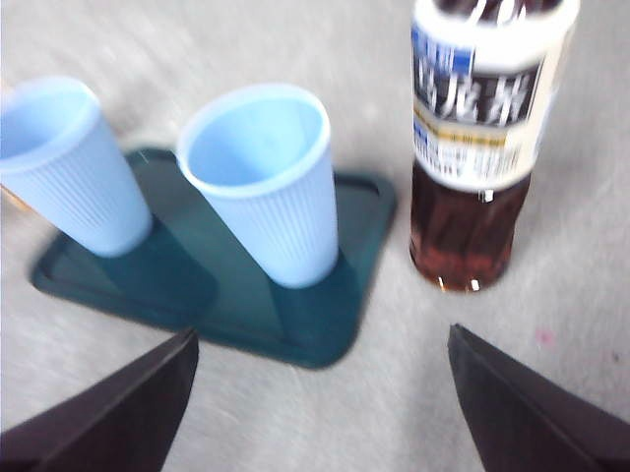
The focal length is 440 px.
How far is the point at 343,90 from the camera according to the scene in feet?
1.405

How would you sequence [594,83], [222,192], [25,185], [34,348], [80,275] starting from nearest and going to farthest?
[222,192]
[25,185]
[34,348]
[80,275]
[594,83]

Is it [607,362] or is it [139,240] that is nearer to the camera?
[607,362]

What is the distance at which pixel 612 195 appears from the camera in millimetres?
309

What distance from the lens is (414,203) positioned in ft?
0.798

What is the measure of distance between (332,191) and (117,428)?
0.192 meters

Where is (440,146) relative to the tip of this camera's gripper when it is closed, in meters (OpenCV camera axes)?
(0.050, -0.068, 0.068)

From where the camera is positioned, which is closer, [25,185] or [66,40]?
[25,185]

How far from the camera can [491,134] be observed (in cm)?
17.8

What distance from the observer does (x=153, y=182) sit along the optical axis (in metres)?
0.388

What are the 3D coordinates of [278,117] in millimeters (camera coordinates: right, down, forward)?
(-27, -71, 268)

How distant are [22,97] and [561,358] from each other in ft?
1.243

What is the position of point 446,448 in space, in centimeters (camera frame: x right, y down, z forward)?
(6.4, 11.2, 23.3)

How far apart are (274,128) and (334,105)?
0.520ft

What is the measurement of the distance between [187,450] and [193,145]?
172 mm

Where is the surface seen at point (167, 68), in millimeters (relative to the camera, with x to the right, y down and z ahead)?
(-174, -188, 502)

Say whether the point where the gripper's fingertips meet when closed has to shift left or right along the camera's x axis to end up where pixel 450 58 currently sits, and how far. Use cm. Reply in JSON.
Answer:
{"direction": "right", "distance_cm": 4.4}

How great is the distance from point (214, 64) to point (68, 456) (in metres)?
0.484

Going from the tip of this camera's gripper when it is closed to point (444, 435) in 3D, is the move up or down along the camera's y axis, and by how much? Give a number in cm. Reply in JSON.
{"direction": "down", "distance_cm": 7.7}

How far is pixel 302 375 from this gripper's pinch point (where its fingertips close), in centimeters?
15.5

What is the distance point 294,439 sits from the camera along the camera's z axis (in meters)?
0.247

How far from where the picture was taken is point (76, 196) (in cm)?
29.0

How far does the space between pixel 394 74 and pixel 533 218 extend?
0.670ft

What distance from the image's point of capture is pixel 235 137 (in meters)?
0.273

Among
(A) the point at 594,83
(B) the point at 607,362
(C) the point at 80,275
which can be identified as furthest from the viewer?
(A) the point at 594,83

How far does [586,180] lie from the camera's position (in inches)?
12.60

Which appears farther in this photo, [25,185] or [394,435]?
[25,185]
